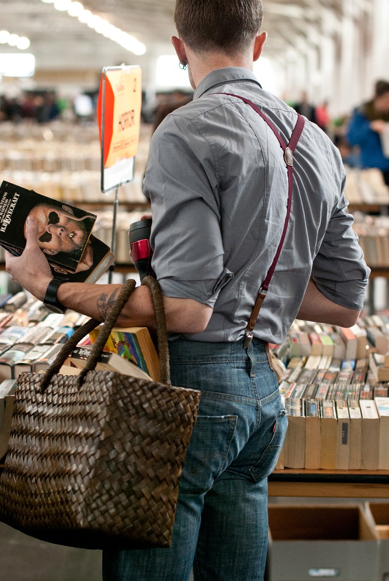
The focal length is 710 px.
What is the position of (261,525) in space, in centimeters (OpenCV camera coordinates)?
(14, 50, 151)

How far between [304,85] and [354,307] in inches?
1172

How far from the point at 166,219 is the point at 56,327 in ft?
4.40

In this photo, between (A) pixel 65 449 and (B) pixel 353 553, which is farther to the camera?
(B) pixel 353 553

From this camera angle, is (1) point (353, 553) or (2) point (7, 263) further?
(1) point (353, 553)

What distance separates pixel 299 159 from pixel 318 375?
1092 millimetres

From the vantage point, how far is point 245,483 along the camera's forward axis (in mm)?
1478

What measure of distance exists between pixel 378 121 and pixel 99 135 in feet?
18.9

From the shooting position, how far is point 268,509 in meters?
2.39

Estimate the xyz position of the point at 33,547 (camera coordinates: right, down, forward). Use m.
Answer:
(-0.65, 1.03, 2.82)

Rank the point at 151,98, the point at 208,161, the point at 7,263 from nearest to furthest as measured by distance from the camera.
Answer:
1. the point at 208,161
2. the point at 7,263
3. the point at 151,98

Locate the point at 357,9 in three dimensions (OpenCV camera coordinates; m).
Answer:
(4.08, -7.04, 17.90)

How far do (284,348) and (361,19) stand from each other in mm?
16831

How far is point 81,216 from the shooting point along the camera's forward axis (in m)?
1.53

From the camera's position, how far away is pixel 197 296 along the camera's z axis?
128 cm

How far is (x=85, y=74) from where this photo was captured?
113 ft

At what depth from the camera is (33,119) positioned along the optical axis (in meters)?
20.4

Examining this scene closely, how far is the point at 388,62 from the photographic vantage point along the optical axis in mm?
14918

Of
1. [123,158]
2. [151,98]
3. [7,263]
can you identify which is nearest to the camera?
[7,263]

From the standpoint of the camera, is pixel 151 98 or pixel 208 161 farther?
pixel 151 98

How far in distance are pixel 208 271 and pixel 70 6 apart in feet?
52.1

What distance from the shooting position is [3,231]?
1.48m

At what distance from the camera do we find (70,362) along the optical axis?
1.54 meters
